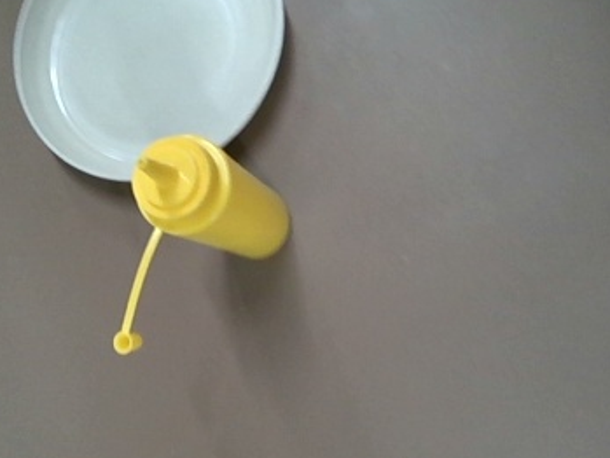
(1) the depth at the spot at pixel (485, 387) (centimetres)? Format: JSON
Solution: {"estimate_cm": 41}
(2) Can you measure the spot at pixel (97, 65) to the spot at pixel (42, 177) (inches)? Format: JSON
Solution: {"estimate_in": 4}
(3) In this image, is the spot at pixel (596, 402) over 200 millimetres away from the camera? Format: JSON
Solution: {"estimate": true}
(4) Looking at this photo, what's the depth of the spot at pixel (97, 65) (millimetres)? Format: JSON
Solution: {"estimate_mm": 477}
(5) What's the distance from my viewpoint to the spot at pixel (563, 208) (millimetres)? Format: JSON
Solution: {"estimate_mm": 410}
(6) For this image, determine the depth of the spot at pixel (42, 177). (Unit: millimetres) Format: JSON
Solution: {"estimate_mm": 483}
